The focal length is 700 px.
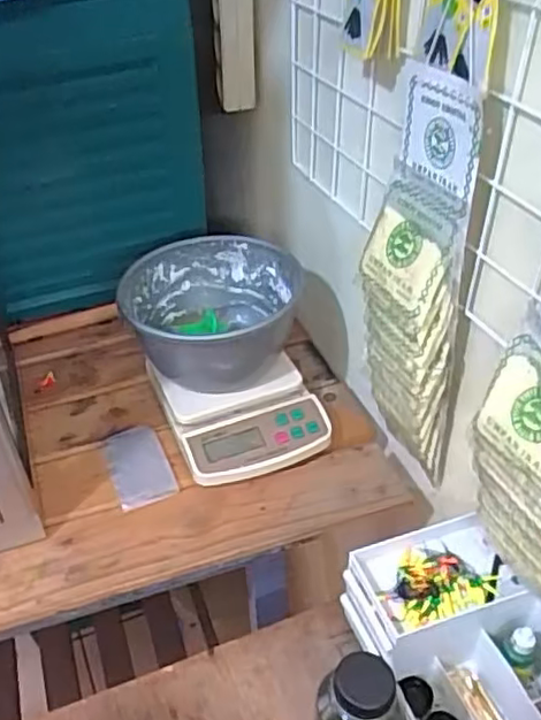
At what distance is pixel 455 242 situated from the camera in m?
0.552

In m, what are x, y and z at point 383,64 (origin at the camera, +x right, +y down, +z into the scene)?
(0.093, -0.246, 0.605)

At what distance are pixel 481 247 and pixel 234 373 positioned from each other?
0.295 meters

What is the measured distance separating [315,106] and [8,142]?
359 millimetres

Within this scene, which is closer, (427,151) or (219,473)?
(427,151)

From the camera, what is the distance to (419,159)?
56.6 cm

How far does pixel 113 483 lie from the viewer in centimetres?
72.6

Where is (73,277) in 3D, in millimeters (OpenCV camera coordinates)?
(-274, -113, 945)

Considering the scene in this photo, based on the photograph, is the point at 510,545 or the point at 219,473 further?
the point at 219,473

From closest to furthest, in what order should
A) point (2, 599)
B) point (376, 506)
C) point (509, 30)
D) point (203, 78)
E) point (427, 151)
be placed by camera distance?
point (509, 30) < point (427, 151) < point (2, 599) < point (376, 506) < point (203, 78)

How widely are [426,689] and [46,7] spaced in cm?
74.8

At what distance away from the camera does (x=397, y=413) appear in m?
0.700

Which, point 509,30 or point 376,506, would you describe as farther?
point 376,506

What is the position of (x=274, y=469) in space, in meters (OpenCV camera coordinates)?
(0.003, 0.117, 0.735)

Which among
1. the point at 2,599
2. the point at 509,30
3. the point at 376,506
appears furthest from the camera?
the point at 376,506

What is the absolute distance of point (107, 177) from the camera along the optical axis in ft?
2.920

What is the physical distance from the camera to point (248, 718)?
624 mm

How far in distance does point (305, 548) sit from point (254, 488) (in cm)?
11.2

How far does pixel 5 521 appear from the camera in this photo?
2.115ft

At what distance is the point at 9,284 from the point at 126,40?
0.352m

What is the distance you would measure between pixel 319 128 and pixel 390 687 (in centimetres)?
54.8

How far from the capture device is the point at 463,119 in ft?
1.674

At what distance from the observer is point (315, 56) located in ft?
2.386
